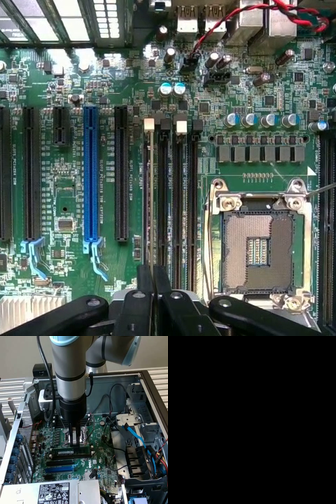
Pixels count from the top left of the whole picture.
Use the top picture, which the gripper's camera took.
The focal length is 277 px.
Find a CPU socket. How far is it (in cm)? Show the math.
Location: (255, 248)
Opposite edges: (203, 246), (310, 245)
Span in the image = √((310 - 203)² + (246 - 245)²) = 107 px
Physical span ≈ 7.8 cm
Distance from the camera = focal length × physical span / span in the image = 277 × 7.8 / 107 = 20.2 cm
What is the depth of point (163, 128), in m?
0.176
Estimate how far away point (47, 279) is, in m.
0.188
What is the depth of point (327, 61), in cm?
19.4
